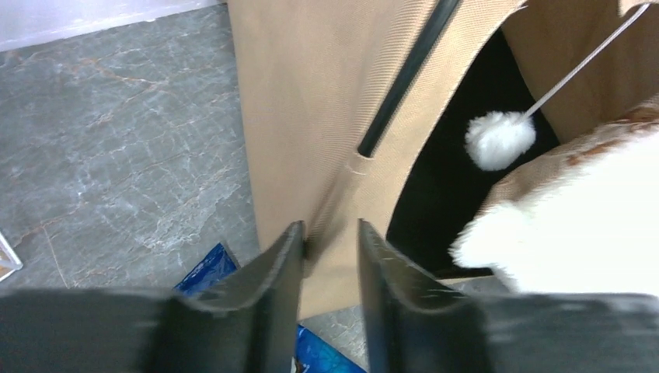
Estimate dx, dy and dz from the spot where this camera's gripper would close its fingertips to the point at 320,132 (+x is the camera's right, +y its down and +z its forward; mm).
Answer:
(-5, -44, 4)

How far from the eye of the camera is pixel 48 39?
360mm

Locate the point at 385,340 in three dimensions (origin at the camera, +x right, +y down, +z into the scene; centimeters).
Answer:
(1.0, 3.1, 6.8)

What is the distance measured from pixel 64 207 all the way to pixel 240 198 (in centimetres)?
15.0

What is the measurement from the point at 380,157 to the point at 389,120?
0.017 meters

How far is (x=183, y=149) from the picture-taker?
0.332 m

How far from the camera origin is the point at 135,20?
391mm

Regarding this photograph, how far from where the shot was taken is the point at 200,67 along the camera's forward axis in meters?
0.379

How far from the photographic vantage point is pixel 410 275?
8.6 cm

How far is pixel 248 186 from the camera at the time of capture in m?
0.328

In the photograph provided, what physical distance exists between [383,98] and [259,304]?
78mm

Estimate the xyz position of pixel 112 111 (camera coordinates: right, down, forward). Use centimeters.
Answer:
(-22.6, -7.7, 33.8)

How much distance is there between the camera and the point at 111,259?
0.280 metres

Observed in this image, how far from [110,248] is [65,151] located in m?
0.110

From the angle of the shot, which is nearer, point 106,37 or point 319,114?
point 319,114

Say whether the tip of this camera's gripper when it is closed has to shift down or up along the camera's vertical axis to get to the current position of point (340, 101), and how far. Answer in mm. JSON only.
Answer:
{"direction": "up", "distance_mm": 54}

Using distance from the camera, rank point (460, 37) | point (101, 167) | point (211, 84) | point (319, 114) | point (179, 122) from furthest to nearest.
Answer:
point (211, 84), point (179, 122), point (101, 167), point (319, 114), point (460, 37)

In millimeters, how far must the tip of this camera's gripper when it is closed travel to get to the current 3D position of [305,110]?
64

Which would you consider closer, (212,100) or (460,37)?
(460,37)

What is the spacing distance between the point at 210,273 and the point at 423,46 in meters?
0.240

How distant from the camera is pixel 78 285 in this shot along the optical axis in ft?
0.880

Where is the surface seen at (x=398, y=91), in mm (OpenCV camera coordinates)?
(21, -31, 109)

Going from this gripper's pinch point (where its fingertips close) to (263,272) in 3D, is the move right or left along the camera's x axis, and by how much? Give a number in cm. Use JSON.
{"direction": "left", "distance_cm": 1.7}

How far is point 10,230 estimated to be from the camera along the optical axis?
0.277 metres

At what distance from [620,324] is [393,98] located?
9.0cm

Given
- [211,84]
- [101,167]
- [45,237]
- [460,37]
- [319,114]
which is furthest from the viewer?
[211,84]

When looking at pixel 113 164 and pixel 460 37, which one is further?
pixel 113 164
